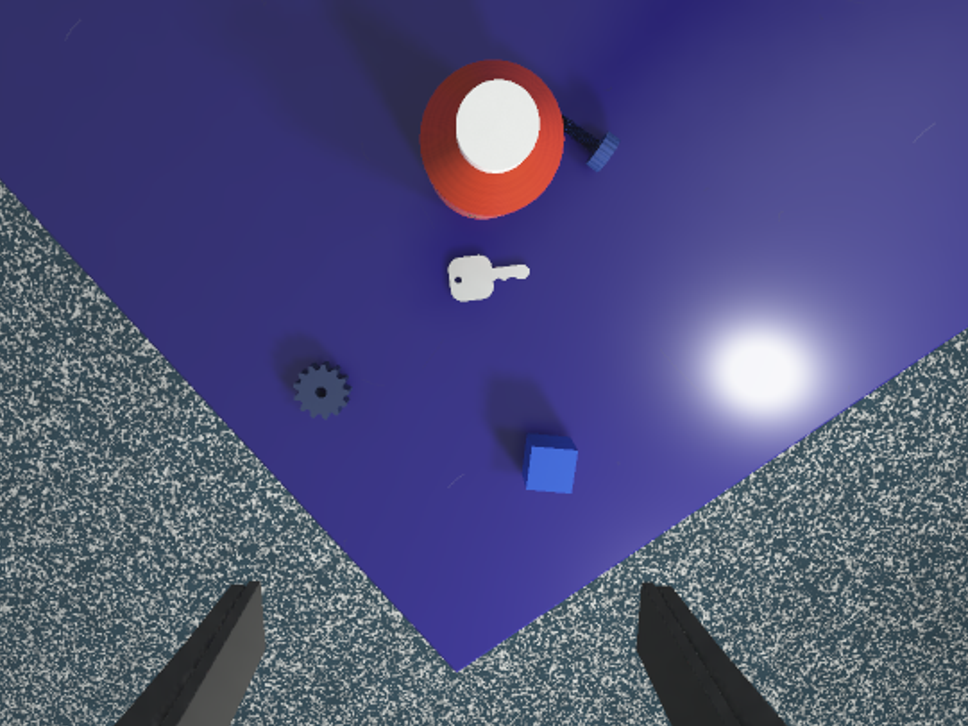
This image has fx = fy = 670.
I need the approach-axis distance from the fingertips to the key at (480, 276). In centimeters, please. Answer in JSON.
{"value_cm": 28.7}

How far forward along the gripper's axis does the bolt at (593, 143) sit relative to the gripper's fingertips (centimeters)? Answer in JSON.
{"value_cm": 27.5}

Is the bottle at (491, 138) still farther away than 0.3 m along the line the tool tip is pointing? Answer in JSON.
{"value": false}

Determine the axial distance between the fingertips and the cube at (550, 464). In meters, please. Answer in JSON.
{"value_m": 0.267}

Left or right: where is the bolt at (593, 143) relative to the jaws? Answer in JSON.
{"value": "right"}

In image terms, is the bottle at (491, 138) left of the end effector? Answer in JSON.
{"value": false}

